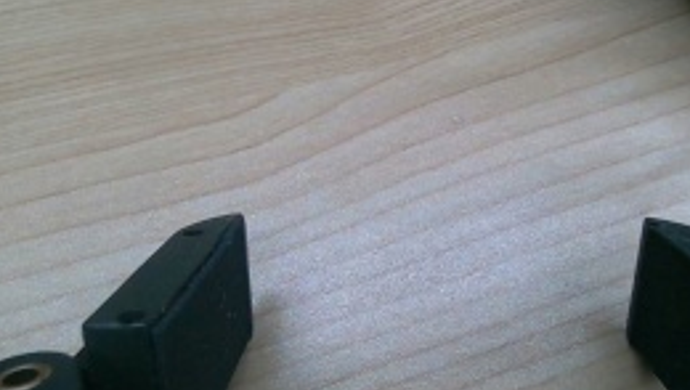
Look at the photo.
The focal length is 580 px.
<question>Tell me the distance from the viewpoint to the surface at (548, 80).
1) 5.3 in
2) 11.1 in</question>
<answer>1)</answer>
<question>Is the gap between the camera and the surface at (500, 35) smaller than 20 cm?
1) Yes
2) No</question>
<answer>1)</answer>
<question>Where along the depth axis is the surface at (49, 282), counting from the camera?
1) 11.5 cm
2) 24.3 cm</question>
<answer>1)</answer>
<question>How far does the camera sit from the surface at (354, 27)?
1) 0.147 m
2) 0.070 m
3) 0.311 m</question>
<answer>1)</answer>
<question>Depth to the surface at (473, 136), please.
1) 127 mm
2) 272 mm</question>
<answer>1)</answer>
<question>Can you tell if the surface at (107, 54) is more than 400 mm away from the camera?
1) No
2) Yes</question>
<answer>1)</answer>
